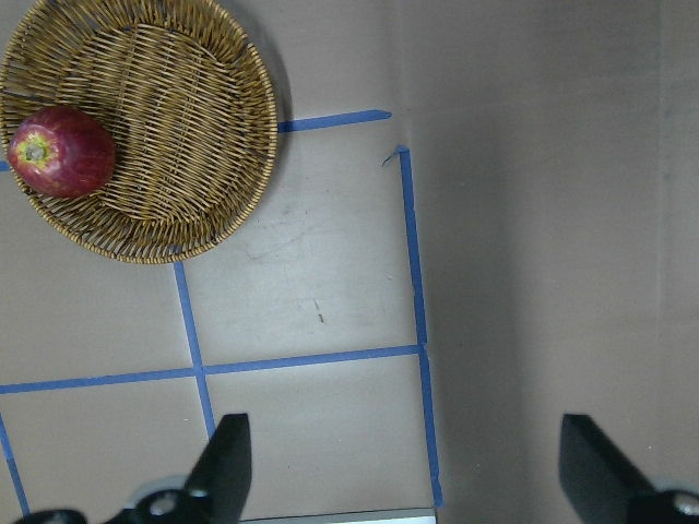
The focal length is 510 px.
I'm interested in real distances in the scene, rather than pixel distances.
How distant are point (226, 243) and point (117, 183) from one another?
11.6cm

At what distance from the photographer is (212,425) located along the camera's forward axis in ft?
1.821

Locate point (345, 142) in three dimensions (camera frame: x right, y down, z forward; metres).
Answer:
(-0.012, -0.112, 0.481)

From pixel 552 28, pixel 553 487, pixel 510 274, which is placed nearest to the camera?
pixel 552 28

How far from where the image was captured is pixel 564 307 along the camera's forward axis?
1.684 ft

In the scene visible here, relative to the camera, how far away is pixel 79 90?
46.9 cm

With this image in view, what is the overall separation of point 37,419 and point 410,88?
529 mm

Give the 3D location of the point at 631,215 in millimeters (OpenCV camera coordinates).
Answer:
(263, -44, 490)

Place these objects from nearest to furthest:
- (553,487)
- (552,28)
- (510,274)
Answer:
(552,28)
(510,274)
(553,487)

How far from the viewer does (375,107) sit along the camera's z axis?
472 millimetres

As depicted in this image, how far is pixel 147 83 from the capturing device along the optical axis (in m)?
0.467

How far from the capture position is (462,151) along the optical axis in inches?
18.89

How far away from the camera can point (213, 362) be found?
53.8cm

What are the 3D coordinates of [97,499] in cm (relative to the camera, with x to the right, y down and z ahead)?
(-29.9, 27.3, 58.2)

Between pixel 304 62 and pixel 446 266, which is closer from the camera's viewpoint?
pixel 304 62

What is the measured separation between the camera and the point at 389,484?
567 millimetres

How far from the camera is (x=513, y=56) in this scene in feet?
1.503

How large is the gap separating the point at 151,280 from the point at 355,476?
306 mm

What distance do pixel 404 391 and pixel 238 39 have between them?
0.374 metres

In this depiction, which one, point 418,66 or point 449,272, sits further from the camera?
point 449,272

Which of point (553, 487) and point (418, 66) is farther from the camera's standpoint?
point (553, 487)

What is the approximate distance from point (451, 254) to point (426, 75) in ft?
0.557

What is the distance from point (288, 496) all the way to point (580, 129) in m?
0.490
